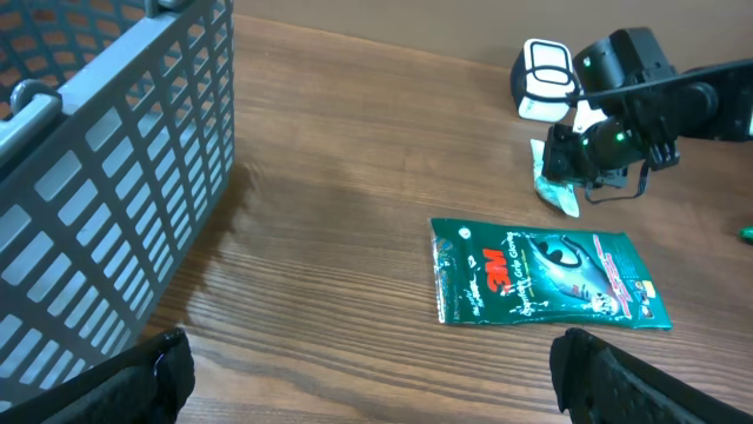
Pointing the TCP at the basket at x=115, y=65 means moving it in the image up.
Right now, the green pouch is 41.1 cm from the gripper tips.
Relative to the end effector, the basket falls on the left.
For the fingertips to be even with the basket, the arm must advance 15.3 cm.
